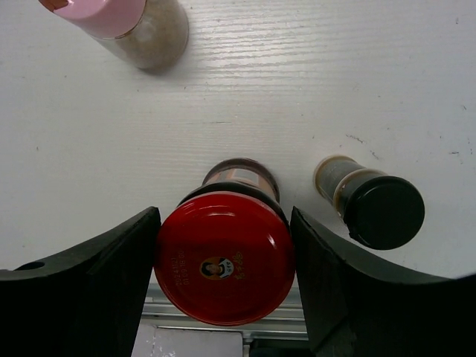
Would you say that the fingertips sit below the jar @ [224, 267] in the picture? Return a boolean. False.
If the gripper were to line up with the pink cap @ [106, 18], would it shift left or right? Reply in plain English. From what I can see, left.
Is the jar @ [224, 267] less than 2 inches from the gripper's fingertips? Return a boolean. true
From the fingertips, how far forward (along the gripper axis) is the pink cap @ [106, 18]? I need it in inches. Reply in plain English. Around 2.9 inches forward.
